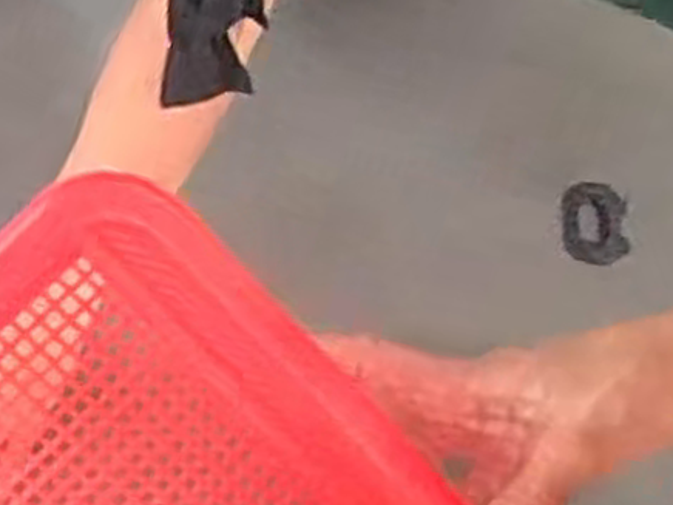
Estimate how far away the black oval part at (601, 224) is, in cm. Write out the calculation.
Endpoints: (595, 181), (595, 266)
Actual size ≈ 5.7 cm
Size in the image = 266 − 181 = 85 px
Focal length ≈ 1180 px
Distance from the camera = focal length × actual size / size in the image = 1180 × 5.7 / 85 = 79.1 cm
